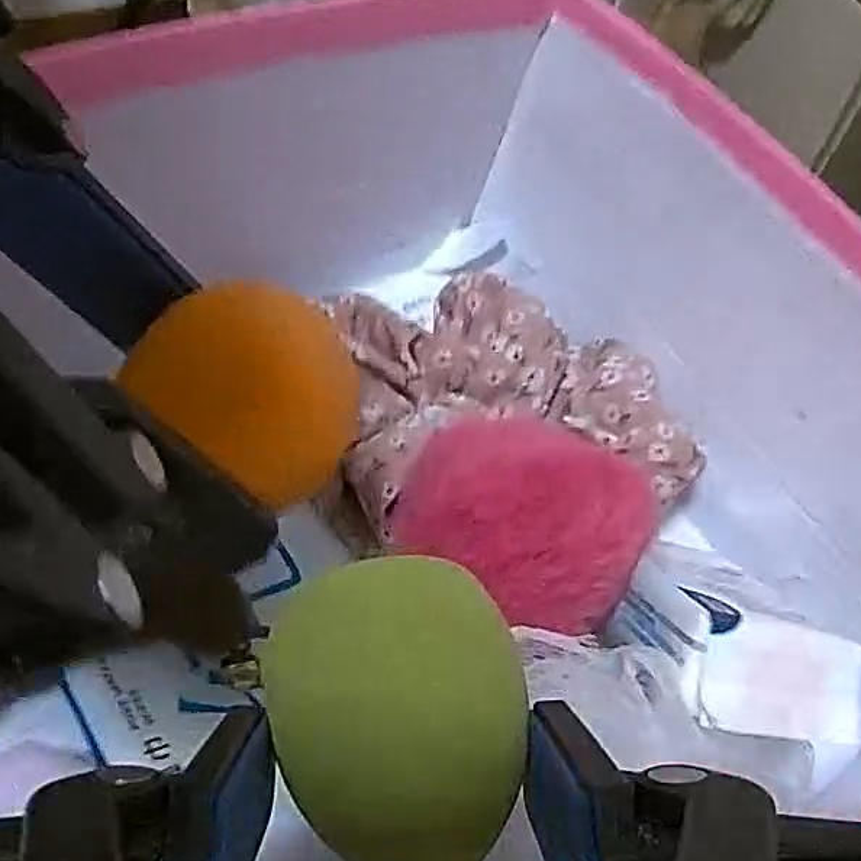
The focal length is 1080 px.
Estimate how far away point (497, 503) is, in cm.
21.9
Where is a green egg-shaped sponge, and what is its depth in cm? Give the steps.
Pixel: (393, 684)
Edges: (278, 755), (525, 707)
Size in pixels = sqrt((525 - 278)^2 + (755 - 707)^2) = 252 px
Actual size: about 3.5 cm
Depth = focal length * actual size / size in pixels = 1080 * 3.5 / 252 = 15.0 cm
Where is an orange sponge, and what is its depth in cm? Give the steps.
Pixel: (248, 370)
Edges: (170, 308), (345, 451)
Size in pixels = sqrt((345 - 170)^2 + (451 - 308)^2) = 226 px
Actual size: about 3.7 cm
Depth = focal length * actual size / size in pixels = 1080 * 3.7 / 226 = 17.7 cm
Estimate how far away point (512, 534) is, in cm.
21.7
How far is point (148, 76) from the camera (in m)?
0.207
